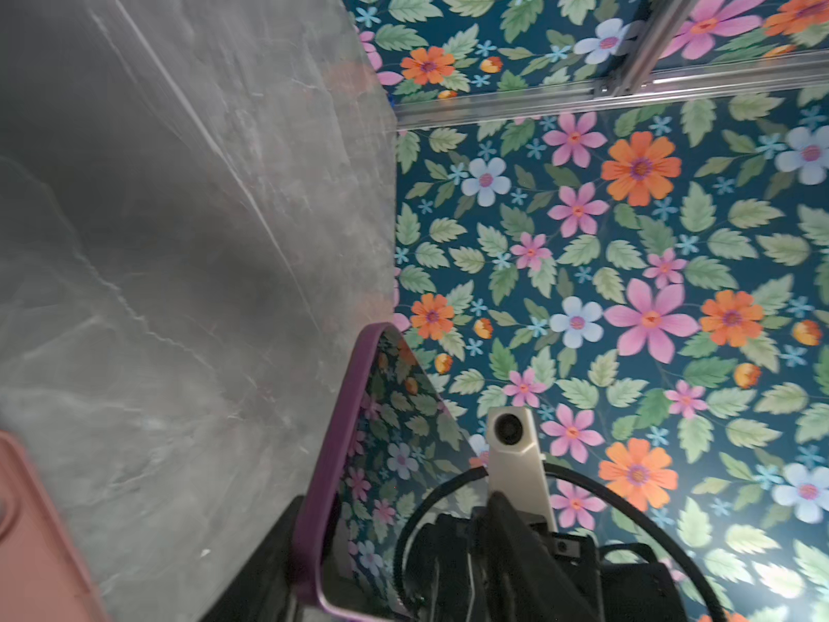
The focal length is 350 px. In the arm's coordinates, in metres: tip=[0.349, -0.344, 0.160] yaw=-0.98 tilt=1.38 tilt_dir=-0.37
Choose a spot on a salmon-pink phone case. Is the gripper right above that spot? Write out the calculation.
Salmon-pink phone case: pixel (5, 571)
Going straight down, the gripper lands at: (14, 480)
Gap right in the image ≈ 0.003 m
Gap up in the image ≈ -0.031 m
Image right, in the arm's axes = (cos(yaw), sin(yaw)) = (cos(-0.98), sin(-0.98)) = (0.557, -0.830)
Image up, in the arm's axes = (-sin(yaw), cos(yaw)) = (0.830, 0.557)
Move = gap right × image right + gap up × image up = 0.003 × (0.557, -0.830) + (-0.031) × (0.830, 0.557) = (-0.024, -0.020) m
New position = tip + move = (0.349, -0.344) + (-0.024, -0.020) = (0.325, -0.364) m
Length of the move = √((-0.024)² + (-0.020)²) = 0.031 m
Lined up (within 0.02 m)? 0.031 ≥ 0.02, so no
